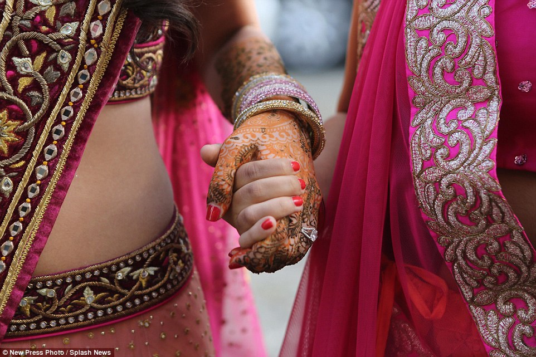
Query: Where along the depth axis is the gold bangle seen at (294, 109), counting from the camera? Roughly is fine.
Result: Around 66 centimeters.
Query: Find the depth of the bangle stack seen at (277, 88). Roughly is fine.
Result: Around 70 centimeters.
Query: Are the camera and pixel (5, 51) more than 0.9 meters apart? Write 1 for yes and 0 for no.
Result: 0
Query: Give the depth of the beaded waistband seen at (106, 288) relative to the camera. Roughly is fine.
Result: Around 67 centimeters.
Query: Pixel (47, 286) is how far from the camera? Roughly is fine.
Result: Around 64 centimeters.
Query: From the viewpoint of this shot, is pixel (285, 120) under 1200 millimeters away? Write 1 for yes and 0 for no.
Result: 1
